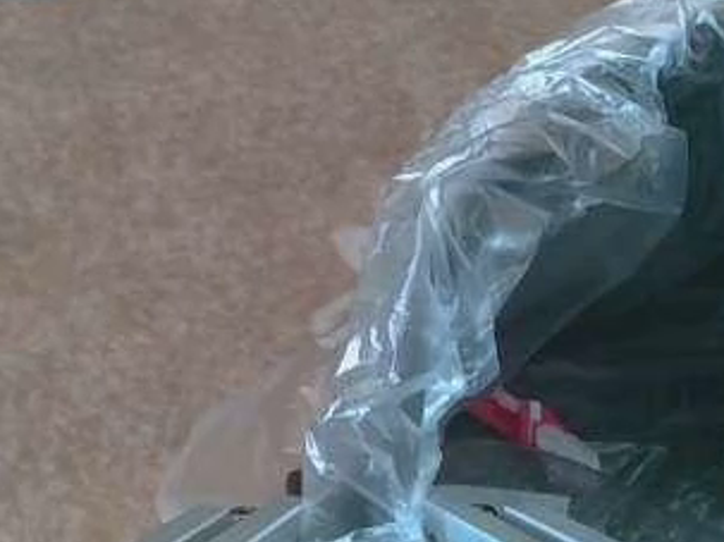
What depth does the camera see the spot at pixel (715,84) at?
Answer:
The depth is 19.6 centimeters.
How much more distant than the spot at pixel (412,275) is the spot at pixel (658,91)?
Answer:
3.7 centimeters, approximately.
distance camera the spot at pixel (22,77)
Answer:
Its depth is about 59.0 centimeters.
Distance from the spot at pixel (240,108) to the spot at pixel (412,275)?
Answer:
48.5 centimeters or so.
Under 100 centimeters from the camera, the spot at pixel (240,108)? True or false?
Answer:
true
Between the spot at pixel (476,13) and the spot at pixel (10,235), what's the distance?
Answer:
The distance is about 37.0 centimeters.
